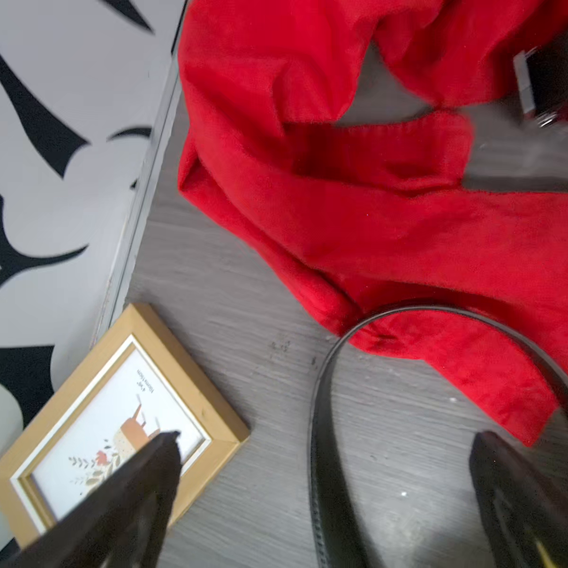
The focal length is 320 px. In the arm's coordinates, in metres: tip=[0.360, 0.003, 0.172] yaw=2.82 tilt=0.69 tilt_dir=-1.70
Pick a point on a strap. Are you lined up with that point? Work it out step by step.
Strap: at (337, 535)
Spot straight below the gripper: (349, 385)
Error right in the picture ≈ -0.010 m
Error up in the picture ≈ -0.095 m
Picture right, in the arm's axes = (cos(yaw), sin(yaw)) = (cos(2.82), sin(2.82)) = (-0.949, 0.316)
Picture up, in the arm's axes = (-sin(yaw), cos(yaw)) = (-0.316, -0.949)
Move = error right × picture right + error up × picture up = -0.010 × (-0.949, 0.316) + (-0.095) × (-0.316, -0.949) = (0.040, 0.087) m
Target = tip + move = (0.360, 0.003) + (0.040, 0.087) = (0.400, 0.090) m
Distance to move = √(0.040² + 0.087²) = 0.096 m
Lined up (within 0.02 m)? 0.096 ≥ 0.02, so no
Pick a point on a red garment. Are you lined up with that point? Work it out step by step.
Red garment: at (350, 206)
Spot straight below the gripper: (349, 385)
Error right in the picture ≈ 0.007 m
Error up in the picture ≈ 0.112 m
Picture right, in the arm's axes = (cos(yaw), sin(yaw)) = (cos(2.82), sin(2.82)) = (-0.949, 0.316)
Picture up, in the arm's axes = (-sin(yaw), cos(yaw)) = (-0.316, -0.949)
Move = error right × picture right + error up × picture up = 0.007 × (-0.949, 0.316) + 0.112 × (-0.316, -0.949) = (-0.042, -0.104) m
Target = tip + move = (0.360, 0.003) + (-0.042, -0.104) = (0.318, -0.101) m
Distance to move = √((-0.042)² + (-0.104)²) = 0.112 m
Lined up (within 0.02 m)? 0.112 ≥ 0.02, so no
